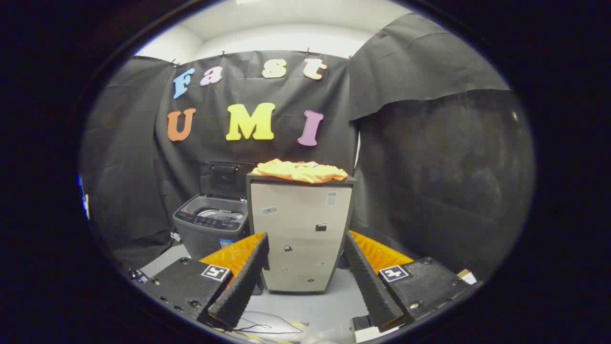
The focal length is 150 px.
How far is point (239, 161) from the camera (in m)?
1.04
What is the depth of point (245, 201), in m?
0.74
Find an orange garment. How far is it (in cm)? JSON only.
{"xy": [300, 170], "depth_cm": 54.9}
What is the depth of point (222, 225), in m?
0.53
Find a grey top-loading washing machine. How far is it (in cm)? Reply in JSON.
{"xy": [212, 229], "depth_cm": 48.2}
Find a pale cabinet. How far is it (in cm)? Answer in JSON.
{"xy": [300, 234], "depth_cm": 54.8}
